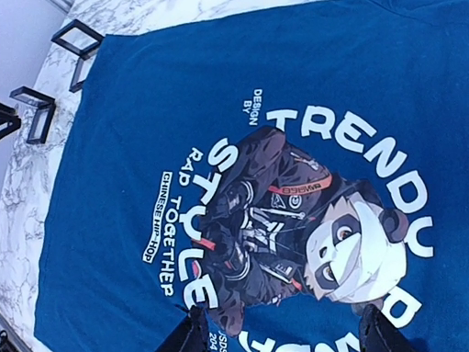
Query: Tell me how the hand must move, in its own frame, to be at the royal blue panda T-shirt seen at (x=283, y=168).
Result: 0.1 inches to the right; 1.0 inches down; 6.6 inches forward
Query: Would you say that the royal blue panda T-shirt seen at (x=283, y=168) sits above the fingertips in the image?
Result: yep
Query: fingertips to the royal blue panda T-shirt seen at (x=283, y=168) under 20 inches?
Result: yep
